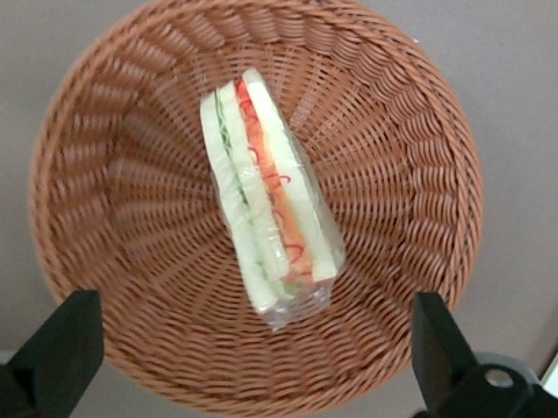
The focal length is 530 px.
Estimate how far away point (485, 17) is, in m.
0.376
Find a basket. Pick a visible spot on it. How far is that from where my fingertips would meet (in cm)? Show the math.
Where the fingertips would meet: at (261, 300), depth ≈ 16.3 cm
Basket: at (108, 151), depth ≈ 37.2 cm
Forward = object depth - fingertip depth = 37.2 - 16.3 = 20.9 cm
Right of the fingertips ≈ -12.4 cm
Down from the fingertips ≈ -3.8 cm
Total distance = √(forward² + right² + down²) = √(20.9² + (-12.4)² + (-3.8)²) = 24.6 cm
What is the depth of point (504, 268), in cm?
40.2
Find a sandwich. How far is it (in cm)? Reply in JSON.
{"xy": [271, 198], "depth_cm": 28.8}
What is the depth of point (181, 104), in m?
0.373
